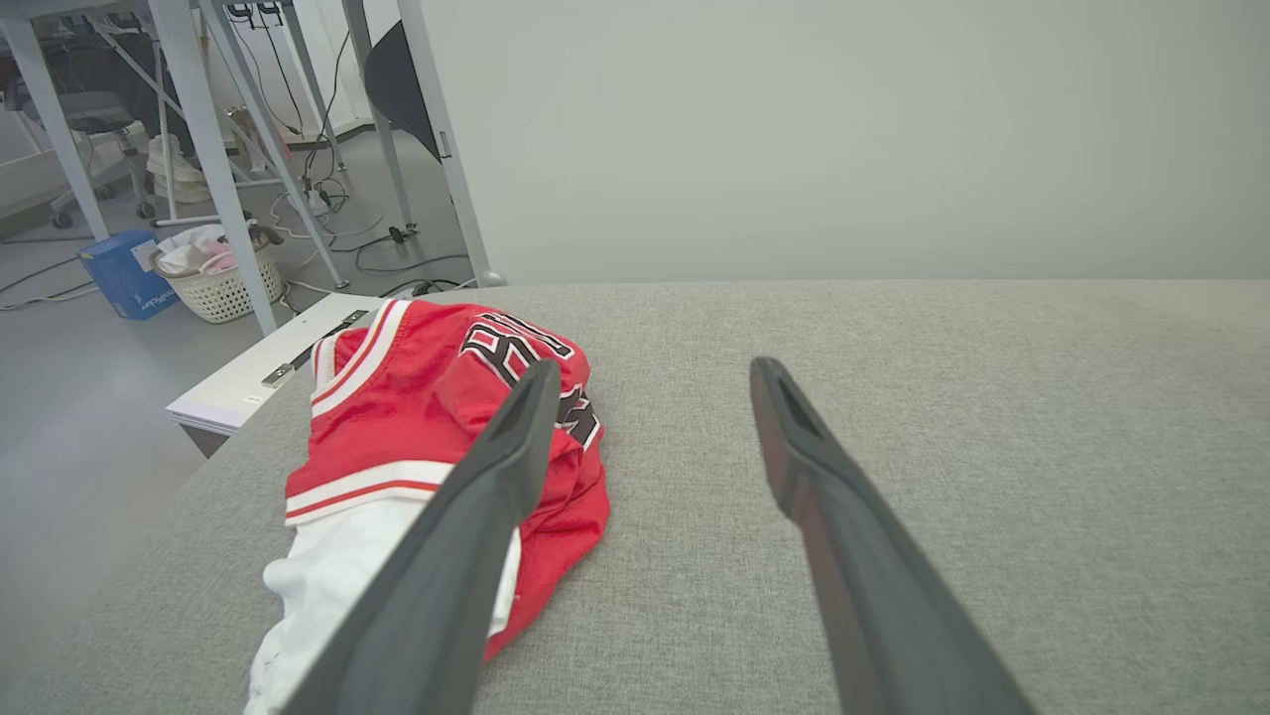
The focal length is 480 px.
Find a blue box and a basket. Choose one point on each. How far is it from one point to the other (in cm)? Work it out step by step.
Blue box: at (134, 286), depth ≈ 121.9 cm
Basket: at (213, 294), depth ≈ 115.4 cm
Gap in the image plane ≈ 28.9 cm
Depth gap = 121.9 − 115.4 = 6.5 cm
Distance = √(gap in the image plane² + depth gap²) = √(28.9² + 6.5²) = 29.6 cm
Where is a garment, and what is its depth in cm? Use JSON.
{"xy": [417, 373], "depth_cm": 28.8}
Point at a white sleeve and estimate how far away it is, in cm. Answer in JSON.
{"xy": [345, 542], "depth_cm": 23.3}
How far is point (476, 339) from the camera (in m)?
0.246
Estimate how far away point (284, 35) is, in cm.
226.8
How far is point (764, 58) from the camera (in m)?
0.537
